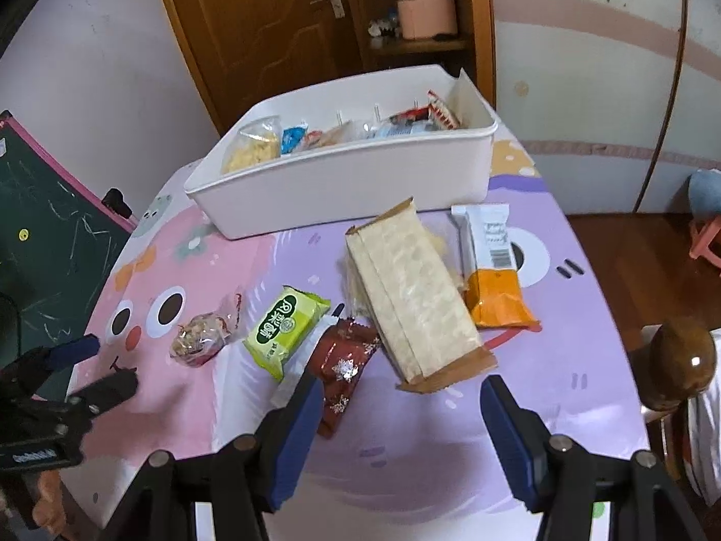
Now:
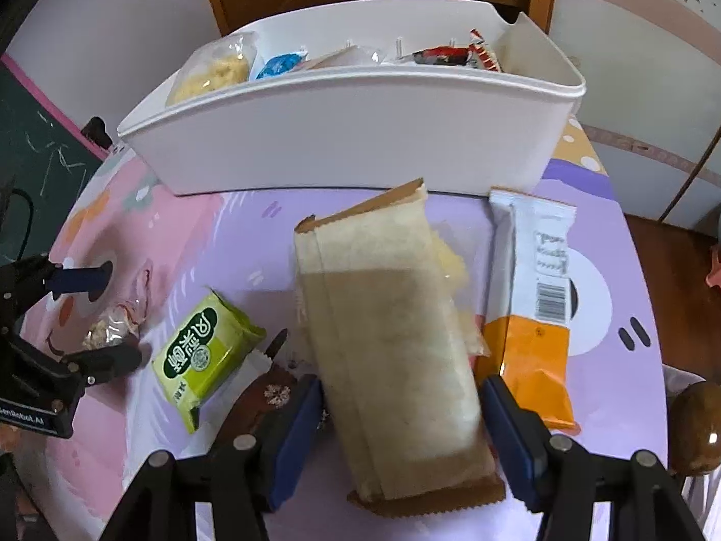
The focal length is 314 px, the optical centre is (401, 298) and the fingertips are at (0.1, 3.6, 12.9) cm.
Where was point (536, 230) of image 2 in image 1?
[484, 222]
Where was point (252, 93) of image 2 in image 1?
[292, 162]
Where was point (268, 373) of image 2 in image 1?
[336, 324]
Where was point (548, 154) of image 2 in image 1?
[486, 175]
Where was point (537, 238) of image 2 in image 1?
[484, 227]
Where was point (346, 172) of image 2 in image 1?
[361, 206]
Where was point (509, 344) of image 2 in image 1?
[481, 284]
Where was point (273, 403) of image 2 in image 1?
[346, 338]
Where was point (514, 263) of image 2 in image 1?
[473, 243]
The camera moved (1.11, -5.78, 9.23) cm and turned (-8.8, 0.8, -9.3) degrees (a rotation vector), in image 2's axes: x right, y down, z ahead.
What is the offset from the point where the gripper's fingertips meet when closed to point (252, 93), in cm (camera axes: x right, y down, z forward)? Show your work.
Same point in image 1: (292, 162)
Lens distortion: too large to triangulate
Depth ≈ 12.2 cm
Right of the camera ≈ -7.7 cm
Down from the camera ≈ -10.5 cm
From the fingertips = (right, down, depth) - fingertips = (-7.7, -10.5, 12.2) - (0.1, 3.6, 12.9) = (-7.8, -14.1, -0.7) cm
Is that point where the fingertips would close? no
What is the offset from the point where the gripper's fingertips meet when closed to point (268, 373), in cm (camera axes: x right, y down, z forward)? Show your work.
Same point in image 1: (336, 324)
Lens distortion: small
With the camera's turn undone = (336, 324) rotated by (8.8, -0.8, 9.3) degrees = (332, 265)
Disparity in y = 265 - 373 = -108 px
Pixels from centre = 265 - 298 = -33 px
Depth = (focal length × move down - pixels from centre × move ahead) / disparity = (314 × (-5.78) - (-33) × 9.23) / (-108) = (-1814.92 - (-304.59)) / (-108) = -1510.33 / (-108) = 14.0 cm
Right of the camera ≈ -6.4 cm
Down from the camera ≈ 3.6 cm
From the fingertips = (right, down, depth) - fingertips = (-6.4, 3.6, 14.0) - (0.1, 3.6, 12.9) = (-6.5, 0.0, 1.1) cm
Is that point where the fingertips would close? no
